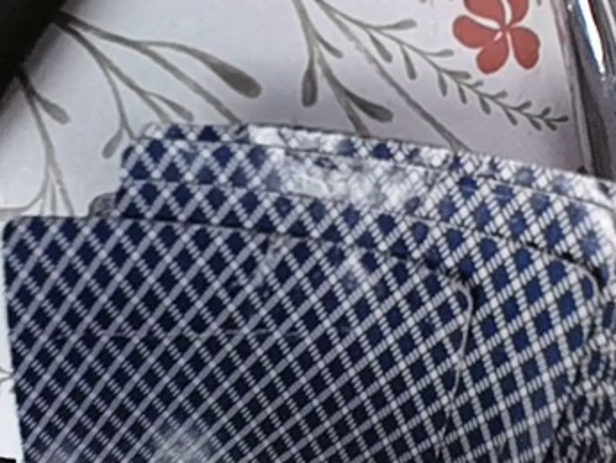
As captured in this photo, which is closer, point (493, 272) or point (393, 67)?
point (493, 272)

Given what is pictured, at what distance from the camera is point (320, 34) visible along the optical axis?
0.085 m

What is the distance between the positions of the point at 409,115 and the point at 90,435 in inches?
2.45

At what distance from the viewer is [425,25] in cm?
8.4

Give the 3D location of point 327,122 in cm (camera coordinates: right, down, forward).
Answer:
(0.3, -1.6, 8.9)

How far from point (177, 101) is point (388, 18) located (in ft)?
0.109

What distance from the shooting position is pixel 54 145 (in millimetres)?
90

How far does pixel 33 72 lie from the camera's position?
0.279 feet

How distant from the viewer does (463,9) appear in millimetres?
83

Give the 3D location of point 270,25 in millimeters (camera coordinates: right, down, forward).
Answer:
(-5, -29, 84)

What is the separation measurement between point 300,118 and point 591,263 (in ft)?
0.162

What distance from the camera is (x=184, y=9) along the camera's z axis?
8.3 centimetres

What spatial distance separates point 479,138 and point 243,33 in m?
0.039

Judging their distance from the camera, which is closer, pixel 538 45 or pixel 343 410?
pixel 343 410

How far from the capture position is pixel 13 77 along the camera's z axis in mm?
84

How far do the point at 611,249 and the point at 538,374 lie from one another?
0.55 inches

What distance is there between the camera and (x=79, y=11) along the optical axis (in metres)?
0.082

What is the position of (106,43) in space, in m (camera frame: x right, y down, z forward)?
(-0.030, -0.028, 0.084)

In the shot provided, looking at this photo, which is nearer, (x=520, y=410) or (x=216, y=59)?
(x=520, y=410)

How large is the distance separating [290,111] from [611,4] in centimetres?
5.0

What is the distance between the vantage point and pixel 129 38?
0.084 meters
